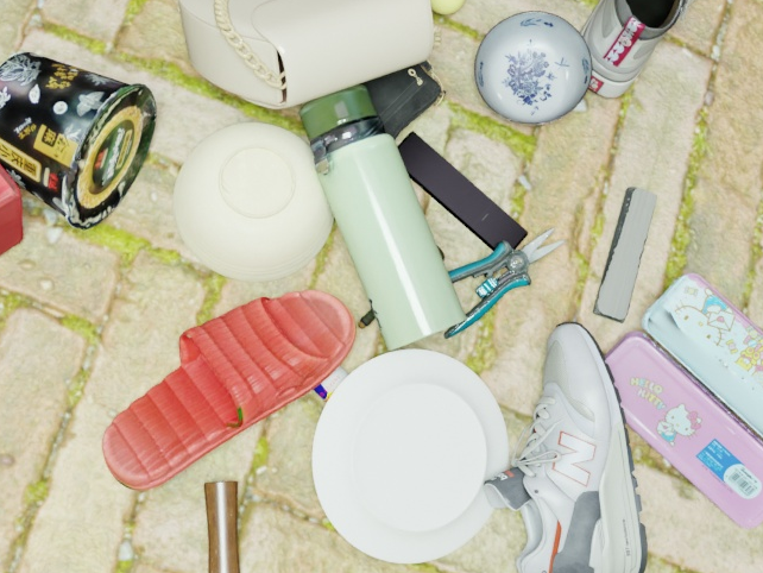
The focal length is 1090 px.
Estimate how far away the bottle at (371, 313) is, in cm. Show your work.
Edge pixels: (359, 327), (443, 250)
Actual span across the line of sight ≈ 10.6 cm
Span in pixels = √((443 - 359)² + (327 - 250)²) = 114 px
Distance from the camera = focal length × actual span / span in pixels = 1090 × 10.6 / 114 = 101.4 cm
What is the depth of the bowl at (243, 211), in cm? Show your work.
Edge pixels: (173, 211), (331, 212)
Actual span across the line of sight ≈ 14.3 cm
Span in pixels = √((331 - 173)² + (212 - 211)²) = 158 px
Distance from the camera = focal length × actual span / span in pixels = 1090 × 14.3 / 158 = 98.7 cm
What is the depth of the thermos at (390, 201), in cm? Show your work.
Edge pixels: (331, 94), (427, 337)
Actual span across the line of sight ≈ 23.0 cm
Span in pixels = √((427 - 331)² + (337 - 94)²) = 261 px
Distance from the camera = focal length × actual span / span in pixels = 1090 × 23.0 / 261 = 96.1 cm
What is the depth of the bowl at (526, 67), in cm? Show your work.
Edge pixels: (474, 67), (591, 67)
Actual span across the line of sight ≈ 11.4 cm
Span in pixels = 591 - 474 = 117 px
Distance from the camera = focal length × actual span / span in pixels = 1090 × 11.4 / 117 = 106.2 cm
